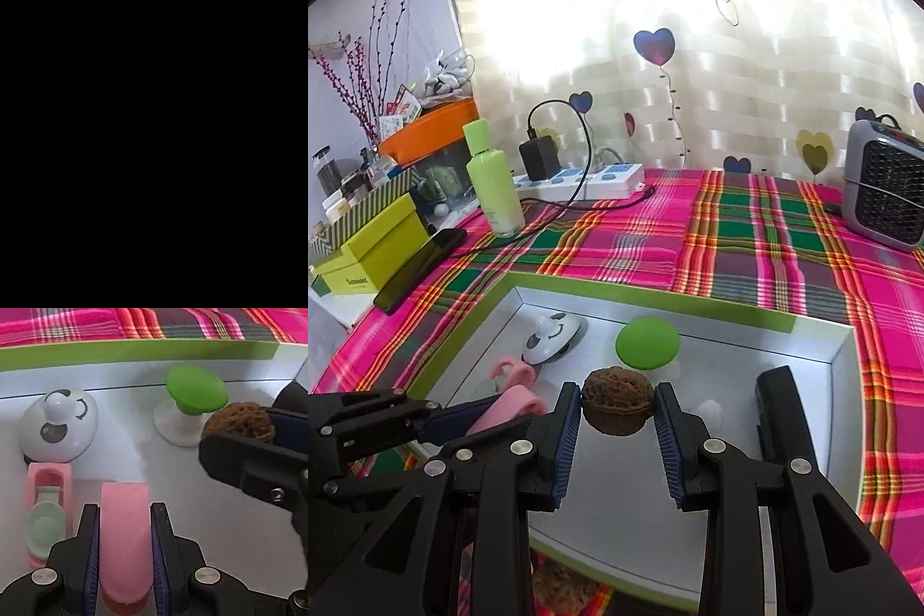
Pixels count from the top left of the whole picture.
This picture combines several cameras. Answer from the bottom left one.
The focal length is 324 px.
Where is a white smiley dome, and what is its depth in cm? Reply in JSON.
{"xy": [61, 422], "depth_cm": 14.2}
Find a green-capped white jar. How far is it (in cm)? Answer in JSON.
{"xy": [194, 399], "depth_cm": 15.2}
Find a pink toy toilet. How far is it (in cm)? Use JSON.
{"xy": [47, 504], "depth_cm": 11.5}
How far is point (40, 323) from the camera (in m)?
0.23
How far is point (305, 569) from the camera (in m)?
0.13
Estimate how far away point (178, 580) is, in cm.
7.6
